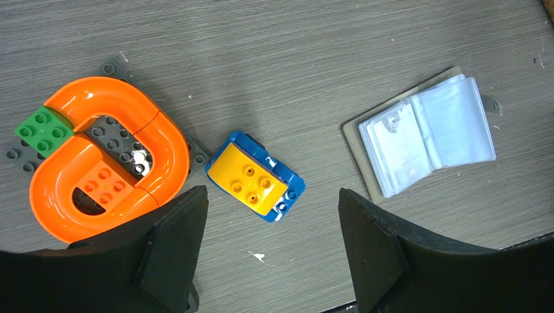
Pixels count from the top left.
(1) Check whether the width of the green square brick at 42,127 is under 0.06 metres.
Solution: Yes.
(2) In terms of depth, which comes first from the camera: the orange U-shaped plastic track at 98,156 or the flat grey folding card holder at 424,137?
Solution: The orange U-shaped plastic track, it seems.
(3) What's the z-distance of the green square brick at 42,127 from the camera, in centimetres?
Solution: Looks like 23.0 centimetres.
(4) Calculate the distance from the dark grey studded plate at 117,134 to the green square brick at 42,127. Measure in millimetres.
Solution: 55 millimetres or so.
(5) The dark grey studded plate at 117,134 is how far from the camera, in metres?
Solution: The depth is 0.258 metres.
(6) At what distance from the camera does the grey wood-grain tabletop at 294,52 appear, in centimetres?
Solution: Depth: 29.0 centimetres.
